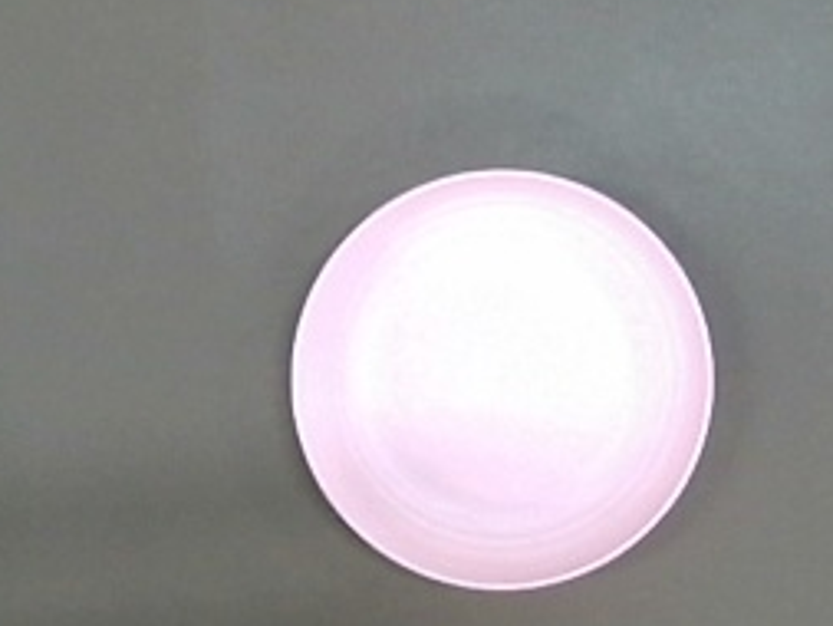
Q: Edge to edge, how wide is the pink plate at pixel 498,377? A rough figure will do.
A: About 20 cm.
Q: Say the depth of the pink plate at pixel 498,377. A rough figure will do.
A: About 61 cm.
